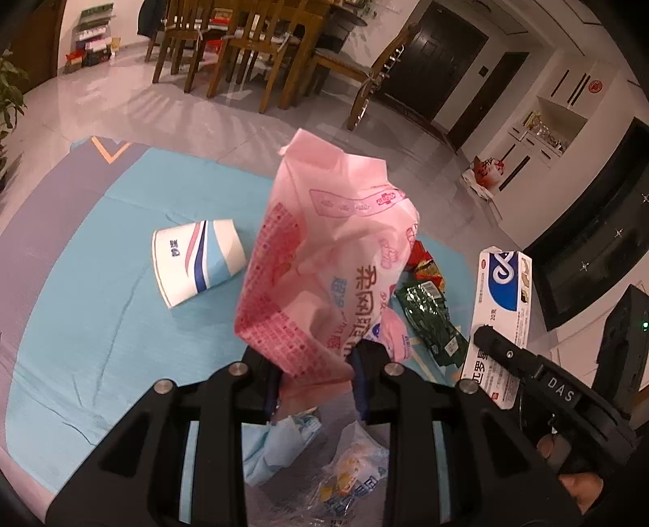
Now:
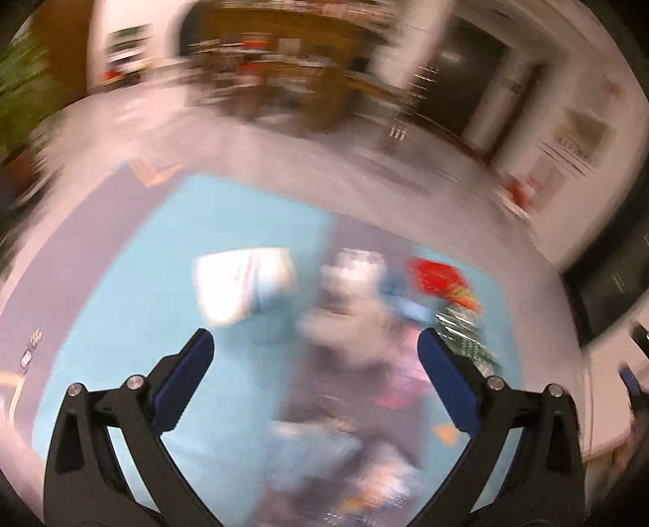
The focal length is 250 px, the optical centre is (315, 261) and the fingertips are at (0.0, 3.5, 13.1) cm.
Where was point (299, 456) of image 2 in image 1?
[268, 443]
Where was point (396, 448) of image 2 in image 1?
[364, 431]
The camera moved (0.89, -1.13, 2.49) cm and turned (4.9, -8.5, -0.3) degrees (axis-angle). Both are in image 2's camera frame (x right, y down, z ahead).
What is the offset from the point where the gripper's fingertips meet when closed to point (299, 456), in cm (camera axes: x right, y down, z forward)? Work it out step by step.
Same point in image 1: (268, 443)
Lens distortion: too large to triangulate
Estimated depth ≈ 18.8 cm
Right of the camera ≈ -1.5 cm
Down from the camera ≈ 19.0 cm
Offset = (right, down, depth) − fingertips = (-1.5, 19.0, 18.8) − (0.0, 3.5, 13.1) = (-1.5, 15.5, 5.7) cm
Between the fingers? no
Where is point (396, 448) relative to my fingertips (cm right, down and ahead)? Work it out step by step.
Same point in image 1: (364, 431)
Lens distortion: too large to triangulate
Estimated depth ≈ 21.0 cm
Right of the camera ≈ 9.1 cm
Down from the camera ≈ 20.9 cm
Offset = (right, down, depth) − fingertips = (9.1, 20.9, 21.0) − (0.0, 3.5, 13.1) = (9.1, 17.4, 7.9) cm
Between the fingers? no
